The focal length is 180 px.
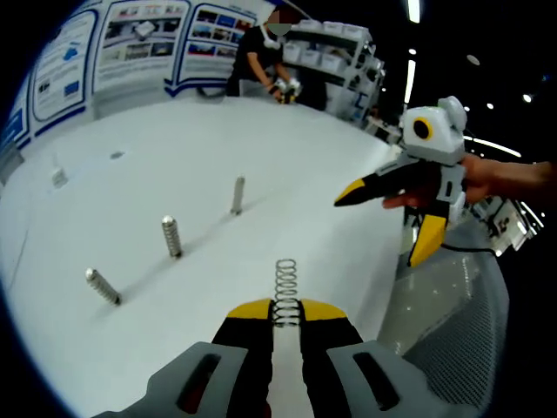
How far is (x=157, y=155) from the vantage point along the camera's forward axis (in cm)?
33.0

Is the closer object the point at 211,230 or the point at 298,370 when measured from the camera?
the point at 298,370

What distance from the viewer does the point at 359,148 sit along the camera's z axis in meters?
0.807

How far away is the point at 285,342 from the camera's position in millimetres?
152

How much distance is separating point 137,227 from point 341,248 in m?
0.299

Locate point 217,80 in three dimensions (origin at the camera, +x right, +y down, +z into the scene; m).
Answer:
(-0.845, -1.744, 1.865)

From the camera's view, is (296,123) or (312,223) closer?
(312,223)

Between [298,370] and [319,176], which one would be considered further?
[319,176]

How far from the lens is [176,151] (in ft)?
1.183

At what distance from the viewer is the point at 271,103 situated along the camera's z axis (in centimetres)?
117.2

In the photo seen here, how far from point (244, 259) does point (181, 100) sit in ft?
3.447

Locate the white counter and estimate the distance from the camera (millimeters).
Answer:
[175,131], 447 millimeters

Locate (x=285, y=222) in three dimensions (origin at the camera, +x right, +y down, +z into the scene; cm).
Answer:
(0.7, 1.4, 28.2)

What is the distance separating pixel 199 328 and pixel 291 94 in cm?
156.4

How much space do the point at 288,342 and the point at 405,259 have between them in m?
0.265

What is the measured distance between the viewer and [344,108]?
89.62 inches

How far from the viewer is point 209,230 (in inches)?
9.16

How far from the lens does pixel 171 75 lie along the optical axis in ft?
4.386

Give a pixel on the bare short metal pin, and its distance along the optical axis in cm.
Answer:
(237,194), 24.4 cm

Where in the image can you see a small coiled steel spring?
(286, 279)
